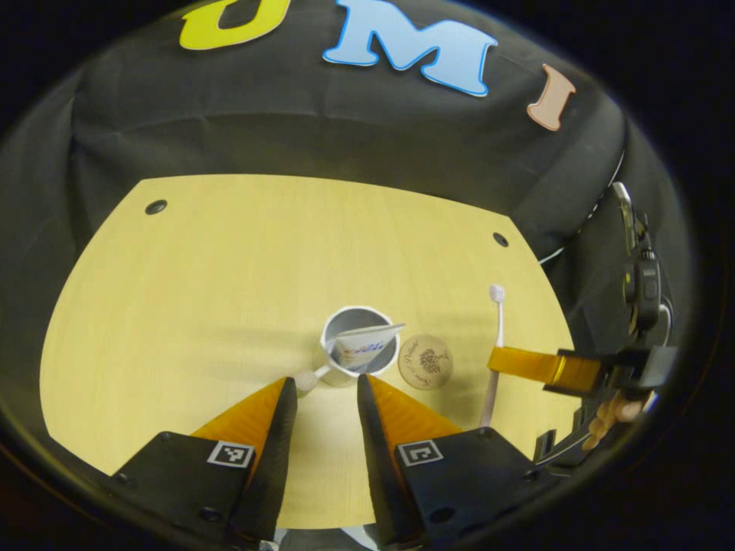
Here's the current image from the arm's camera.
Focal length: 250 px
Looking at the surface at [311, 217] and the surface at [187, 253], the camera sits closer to the surface at [187, 253].
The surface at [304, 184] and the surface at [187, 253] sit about 300 millimeters from each other.
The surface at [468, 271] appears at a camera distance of 442 millimeters.
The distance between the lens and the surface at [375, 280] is 356 millimeters.
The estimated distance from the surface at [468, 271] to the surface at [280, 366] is 372 millimeters.
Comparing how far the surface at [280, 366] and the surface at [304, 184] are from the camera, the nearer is the surface at [280, 366].
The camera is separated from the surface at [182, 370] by 191 millimeters.
